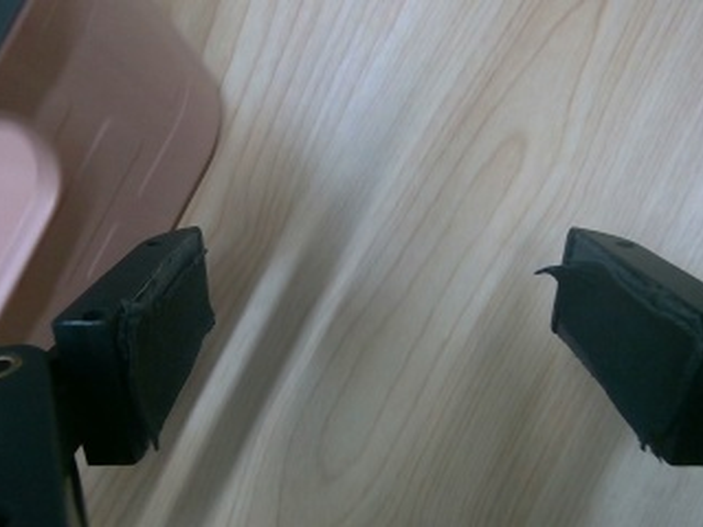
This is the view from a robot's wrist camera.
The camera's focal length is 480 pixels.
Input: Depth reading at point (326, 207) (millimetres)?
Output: 138 mm.
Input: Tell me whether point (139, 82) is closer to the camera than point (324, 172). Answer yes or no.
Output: Yes.
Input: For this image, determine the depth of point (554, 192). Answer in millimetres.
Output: 125 mm.
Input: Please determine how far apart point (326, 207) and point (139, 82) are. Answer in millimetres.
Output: 57 mm.
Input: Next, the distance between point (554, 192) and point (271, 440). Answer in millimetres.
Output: 101 mm.
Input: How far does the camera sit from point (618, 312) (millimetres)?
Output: 83 mm.
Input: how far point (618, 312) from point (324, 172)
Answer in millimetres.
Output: 86 mm.
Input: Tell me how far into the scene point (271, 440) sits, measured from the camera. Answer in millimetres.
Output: 131 mm.
